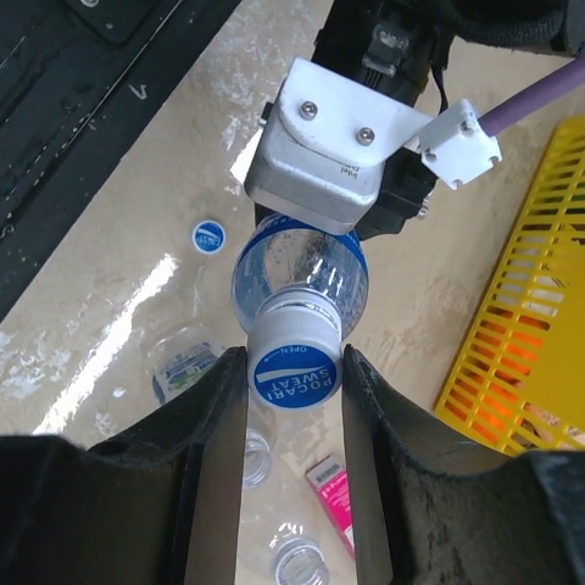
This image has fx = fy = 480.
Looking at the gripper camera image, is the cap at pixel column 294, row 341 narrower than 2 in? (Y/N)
Y.

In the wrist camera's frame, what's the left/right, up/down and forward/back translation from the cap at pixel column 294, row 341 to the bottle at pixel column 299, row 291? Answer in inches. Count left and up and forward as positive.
(-0.1, +0.6, +0.9)

